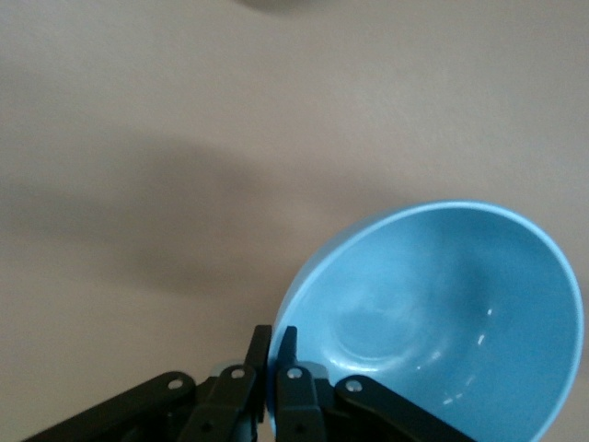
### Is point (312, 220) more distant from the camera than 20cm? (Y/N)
Y

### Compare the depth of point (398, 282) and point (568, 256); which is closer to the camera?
point (398, 282)

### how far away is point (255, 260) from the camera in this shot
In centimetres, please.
about 34.6cm

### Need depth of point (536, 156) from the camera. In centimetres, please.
about 36.9cm

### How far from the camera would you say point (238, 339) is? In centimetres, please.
about 37.0cm

